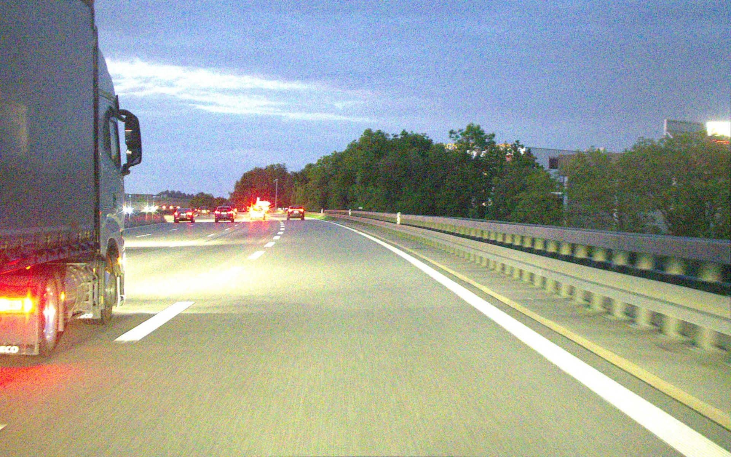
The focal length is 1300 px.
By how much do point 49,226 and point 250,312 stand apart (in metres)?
5.85

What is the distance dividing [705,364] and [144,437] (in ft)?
17.1

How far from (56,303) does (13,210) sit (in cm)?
244

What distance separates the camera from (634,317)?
638 inches

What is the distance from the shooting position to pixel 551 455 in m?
7.76

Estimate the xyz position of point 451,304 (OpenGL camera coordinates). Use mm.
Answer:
(1298, -1180, -19160)

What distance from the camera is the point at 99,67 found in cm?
1594

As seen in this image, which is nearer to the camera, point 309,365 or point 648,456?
point 648,456

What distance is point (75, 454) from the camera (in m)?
7.85

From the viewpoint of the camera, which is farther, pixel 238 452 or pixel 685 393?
pixel 685 393

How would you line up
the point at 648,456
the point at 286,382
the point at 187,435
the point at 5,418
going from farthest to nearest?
1. the point at 286,382
2. the point at 5,418
3. the point at 187,435
4. the point at 648,456

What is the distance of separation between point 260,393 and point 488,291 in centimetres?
1200

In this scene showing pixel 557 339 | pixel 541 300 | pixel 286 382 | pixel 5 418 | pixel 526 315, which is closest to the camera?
pixel 5 418

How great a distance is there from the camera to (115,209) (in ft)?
54.2

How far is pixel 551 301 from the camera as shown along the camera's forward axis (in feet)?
61.3

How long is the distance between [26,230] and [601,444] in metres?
5.85

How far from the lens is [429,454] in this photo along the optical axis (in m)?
7.84

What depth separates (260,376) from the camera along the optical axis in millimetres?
11281

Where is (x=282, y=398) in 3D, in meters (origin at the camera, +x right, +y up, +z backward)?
(-0.62, -1.33, -10.01)

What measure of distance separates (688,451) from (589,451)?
0.59 m

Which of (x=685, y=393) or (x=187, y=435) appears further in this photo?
(x=685, y=393)

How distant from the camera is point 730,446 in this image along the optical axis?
8.02 m

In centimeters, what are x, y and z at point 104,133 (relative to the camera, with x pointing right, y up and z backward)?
(-321, 112, -1621)
